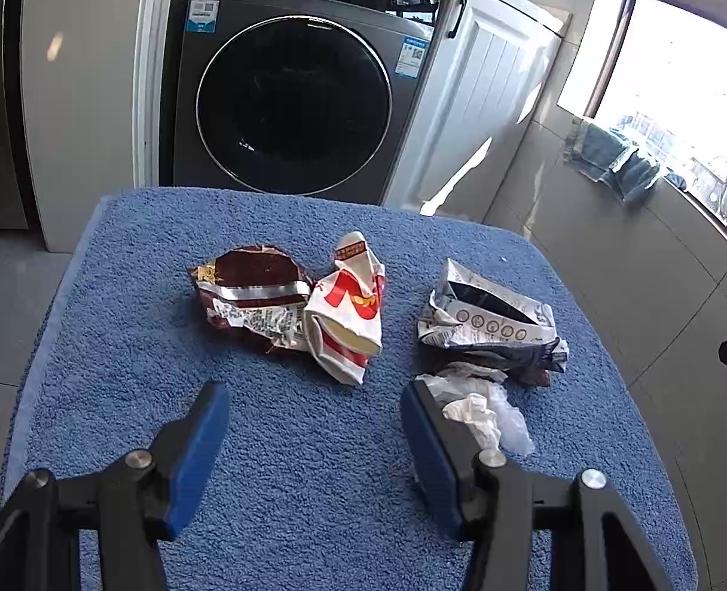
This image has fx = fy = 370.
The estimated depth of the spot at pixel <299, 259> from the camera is 33.5 cm.
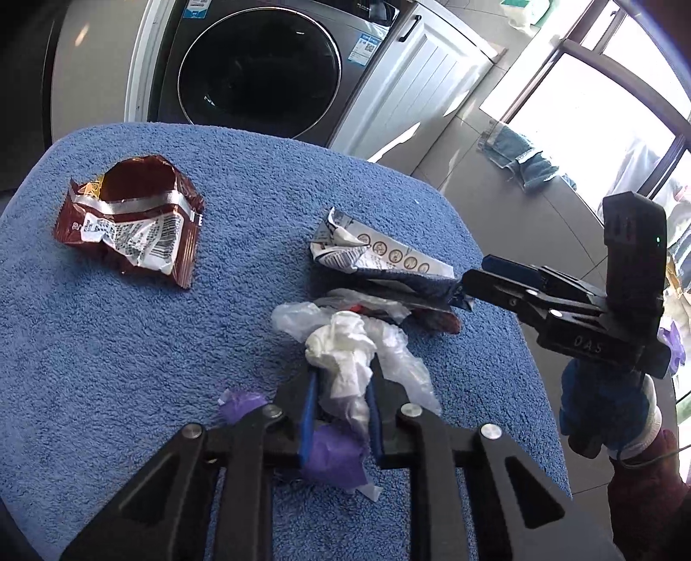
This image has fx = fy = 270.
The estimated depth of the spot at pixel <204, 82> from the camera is 49.0 cm.
